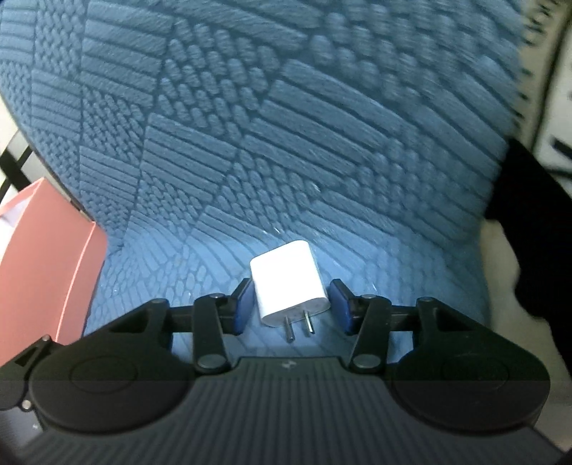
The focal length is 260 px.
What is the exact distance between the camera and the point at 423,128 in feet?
0.337

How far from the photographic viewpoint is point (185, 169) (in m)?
0.158

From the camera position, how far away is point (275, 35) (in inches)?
3.44

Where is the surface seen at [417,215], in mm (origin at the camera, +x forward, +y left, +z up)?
(143, -75, 3)

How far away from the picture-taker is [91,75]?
0.106 m

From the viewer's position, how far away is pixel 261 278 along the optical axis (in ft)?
0.442

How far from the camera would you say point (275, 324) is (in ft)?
0.435

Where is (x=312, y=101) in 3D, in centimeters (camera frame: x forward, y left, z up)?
(10.9, -1.0, 5.2)

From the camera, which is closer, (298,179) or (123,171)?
(298,179)

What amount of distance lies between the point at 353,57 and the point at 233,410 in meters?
0.117

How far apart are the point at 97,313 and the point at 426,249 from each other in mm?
290

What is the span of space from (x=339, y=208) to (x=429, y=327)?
3.92 inches

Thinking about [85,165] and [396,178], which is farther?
[85,165]

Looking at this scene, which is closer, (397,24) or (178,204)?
(397,24)

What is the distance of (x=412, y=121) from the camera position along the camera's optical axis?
10.2cm

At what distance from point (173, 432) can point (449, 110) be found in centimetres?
13.7

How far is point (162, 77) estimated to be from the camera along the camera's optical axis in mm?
109
